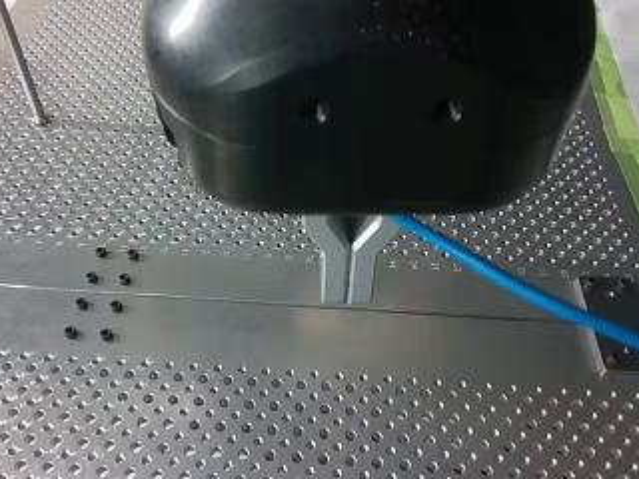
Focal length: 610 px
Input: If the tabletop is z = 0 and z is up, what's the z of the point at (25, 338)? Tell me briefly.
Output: The point at (25, 338) is 0.000 meters above the tabletop.
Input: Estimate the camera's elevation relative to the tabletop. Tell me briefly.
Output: The camera is 0.440 meters above the tabletop.
